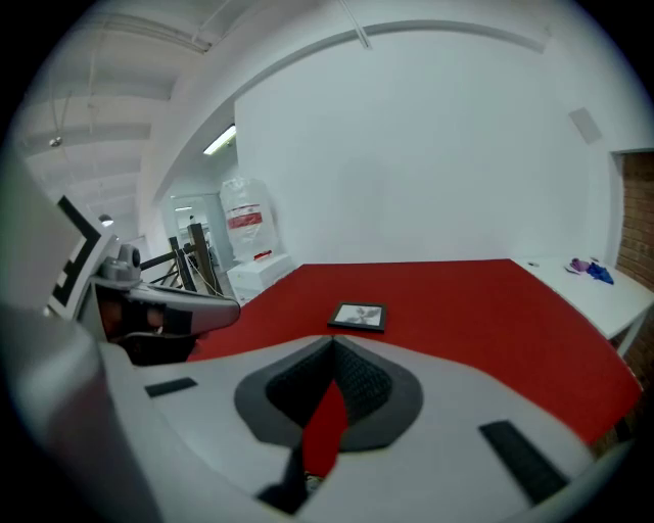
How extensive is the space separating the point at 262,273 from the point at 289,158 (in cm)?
69.6

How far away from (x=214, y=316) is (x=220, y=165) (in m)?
5.29

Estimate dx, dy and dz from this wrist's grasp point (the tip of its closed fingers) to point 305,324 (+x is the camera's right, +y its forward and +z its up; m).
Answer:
(-0.066, 0.332, -0.142)

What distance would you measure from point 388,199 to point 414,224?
0.564 feet

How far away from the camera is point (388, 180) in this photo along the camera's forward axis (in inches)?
26.32

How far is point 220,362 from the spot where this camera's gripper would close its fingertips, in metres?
0.07

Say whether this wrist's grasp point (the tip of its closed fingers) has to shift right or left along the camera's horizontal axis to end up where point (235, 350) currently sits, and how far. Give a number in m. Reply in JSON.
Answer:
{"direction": "left", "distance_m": 0.252}

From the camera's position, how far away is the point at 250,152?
92.1 cm

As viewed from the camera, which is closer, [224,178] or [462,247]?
[462,247]

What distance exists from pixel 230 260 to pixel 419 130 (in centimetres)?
527.7

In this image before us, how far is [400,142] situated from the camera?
58.9 cm

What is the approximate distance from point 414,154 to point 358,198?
34.8cm

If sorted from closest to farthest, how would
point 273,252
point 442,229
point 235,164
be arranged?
point 442,229 → point 273,252 → point 235,164

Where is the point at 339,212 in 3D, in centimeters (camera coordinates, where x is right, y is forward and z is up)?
(5.6, 81.4, 25.1)

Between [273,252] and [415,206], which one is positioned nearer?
[415,206]

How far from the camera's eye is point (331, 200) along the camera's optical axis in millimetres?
812

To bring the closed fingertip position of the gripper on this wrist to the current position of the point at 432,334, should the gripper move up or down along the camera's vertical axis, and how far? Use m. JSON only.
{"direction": "down", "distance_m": 0.128}

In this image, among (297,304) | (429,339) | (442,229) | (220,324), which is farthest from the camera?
(442,229)

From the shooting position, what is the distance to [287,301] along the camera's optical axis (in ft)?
1.91

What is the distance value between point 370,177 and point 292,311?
2.287ft

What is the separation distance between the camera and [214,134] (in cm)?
248.0

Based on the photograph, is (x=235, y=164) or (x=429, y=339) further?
(x=235, y=164)

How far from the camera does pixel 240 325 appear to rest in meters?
0.47

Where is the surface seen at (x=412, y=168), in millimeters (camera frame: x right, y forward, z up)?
(386, 608, 426)

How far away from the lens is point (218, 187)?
376.5 cm

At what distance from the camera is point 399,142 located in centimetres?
59.1

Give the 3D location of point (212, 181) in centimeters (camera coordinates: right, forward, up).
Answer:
(-362.7, 379.6, 241.4)
